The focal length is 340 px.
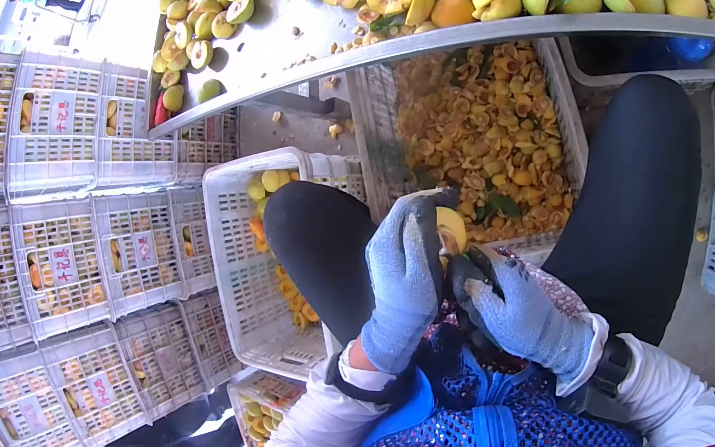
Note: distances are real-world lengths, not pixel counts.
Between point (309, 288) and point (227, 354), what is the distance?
35.79 inches

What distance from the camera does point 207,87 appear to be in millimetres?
564

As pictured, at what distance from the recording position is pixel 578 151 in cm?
39.5

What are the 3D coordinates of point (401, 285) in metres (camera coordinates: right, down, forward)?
(0.034, 0.048, 0.256)

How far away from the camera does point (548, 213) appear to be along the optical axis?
0.60m

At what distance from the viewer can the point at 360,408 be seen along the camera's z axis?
292 mm

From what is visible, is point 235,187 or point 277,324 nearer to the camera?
point 235,187

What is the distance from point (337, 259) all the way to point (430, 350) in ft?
0.61

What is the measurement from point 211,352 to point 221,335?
0.252 ft

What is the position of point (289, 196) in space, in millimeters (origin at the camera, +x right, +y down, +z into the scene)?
(-97, -37, 468)

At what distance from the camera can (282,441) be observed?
299mm

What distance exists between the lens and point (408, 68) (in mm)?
688

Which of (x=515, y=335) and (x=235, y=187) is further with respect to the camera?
(x=235, y=187)

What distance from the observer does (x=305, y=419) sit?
0.31 metres

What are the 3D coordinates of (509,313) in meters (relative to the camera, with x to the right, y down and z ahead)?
(0.116, 0.071, 0.235)

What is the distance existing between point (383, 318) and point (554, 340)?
147 millimetres

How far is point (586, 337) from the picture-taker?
0.746ft

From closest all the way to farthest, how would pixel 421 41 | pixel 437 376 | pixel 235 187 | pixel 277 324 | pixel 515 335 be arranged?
pixel 515 335, pixel 437 376, pixel 421 41, pixel 235 187, pixel 277 324

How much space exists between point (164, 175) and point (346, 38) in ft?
2.44

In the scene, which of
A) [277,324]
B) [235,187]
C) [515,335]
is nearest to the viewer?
[515,335]

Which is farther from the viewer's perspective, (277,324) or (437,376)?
(277,324)

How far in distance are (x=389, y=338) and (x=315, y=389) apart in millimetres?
101

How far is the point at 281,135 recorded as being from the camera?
40.62 inches
